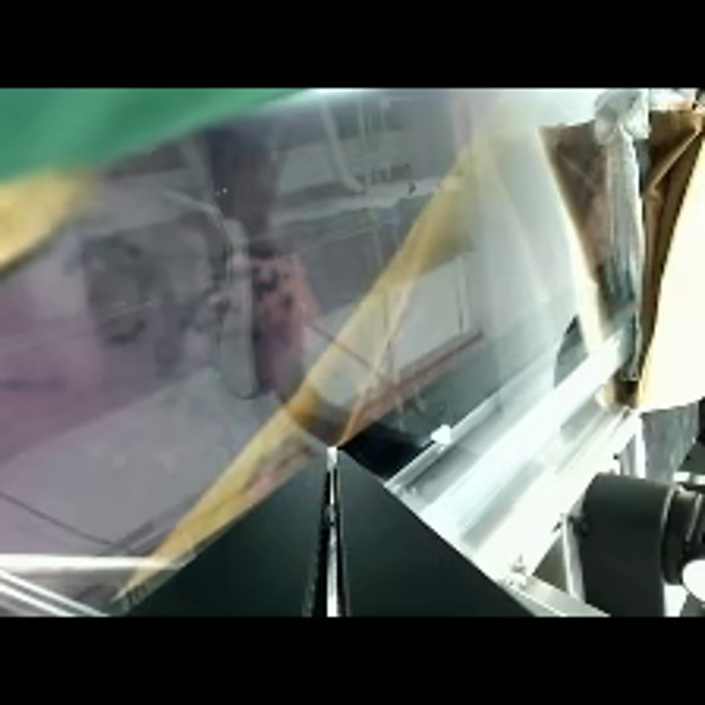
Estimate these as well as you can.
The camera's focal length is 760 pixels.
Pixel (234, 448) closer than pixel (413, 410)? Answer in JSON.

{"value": true}

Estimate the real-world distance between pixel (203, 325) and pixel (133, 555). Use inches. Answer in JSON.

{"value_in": 4.0}

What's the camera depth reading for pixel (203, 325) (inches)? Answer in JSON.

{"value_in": 13.2}

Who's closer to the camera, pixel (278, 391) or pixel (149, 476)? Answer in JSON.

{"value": "pixel (149, 476)"}

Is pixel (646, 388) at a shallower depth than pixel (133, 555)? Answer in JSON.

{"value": false}

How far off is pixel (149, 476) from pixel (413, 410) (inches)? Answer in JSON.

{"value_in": 8.3}

